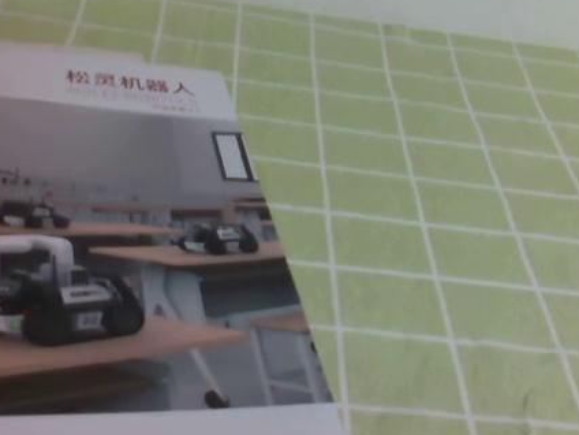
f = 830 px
Input: Could you work out the distance between point (93,168) and point (549,92)? I need it in centimeters.
Output: 29 cm.
Input: How far off is point (64,193) from whoever took this picture? I need it in centimeters.
Output: 36 cm.
Input: Quick one: depth of point (449,361)? I need it in centimeters.
Output: 33 cm.
Input: dist point (449,361) to point (64,193)? I need it in centimeters.
Output: 18 cm.
Input: which of point (549,92) and point (542,382) does the camera see from farther away
Output: Point (549,92).
Input: Does point (93,168) lie beyond 60 cm of the camera?
Output: No.
Input: Distance of point (90,263) from camera < 50 cm?
Output: Yes.
